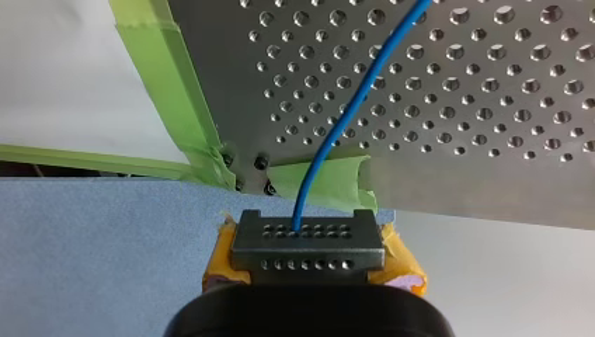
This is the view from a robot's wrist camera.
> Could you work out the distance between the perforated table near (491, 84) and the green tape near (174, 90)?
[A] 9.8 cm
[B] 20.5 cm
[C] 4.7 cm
B
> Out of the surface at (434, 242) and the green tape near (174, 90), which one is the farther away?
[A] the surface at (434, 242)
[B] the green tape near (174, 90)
A
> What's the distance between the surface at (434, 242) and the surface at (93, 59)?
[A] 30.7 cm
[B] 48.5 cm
A
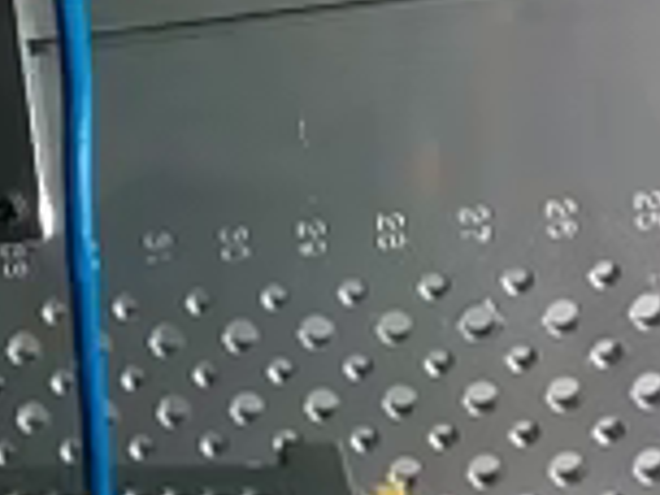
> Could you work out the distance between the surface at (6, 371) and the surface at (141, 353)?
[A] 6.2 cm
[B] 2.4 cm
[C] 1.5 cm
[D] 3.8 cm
D
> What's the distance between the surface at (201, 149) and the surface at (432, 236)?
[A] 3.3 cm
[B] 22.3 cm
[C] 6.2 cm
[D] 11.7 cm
C
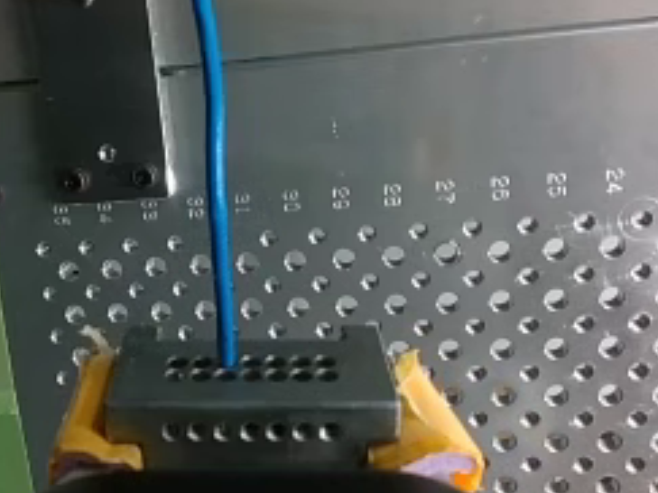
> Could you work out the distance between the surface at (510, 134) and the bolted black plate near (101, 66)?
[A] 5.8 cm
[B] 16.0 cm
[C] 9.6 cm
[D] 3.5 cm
B
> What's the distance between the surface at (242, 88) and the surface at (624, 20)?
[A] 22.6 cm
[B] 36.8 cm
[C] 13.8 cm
C
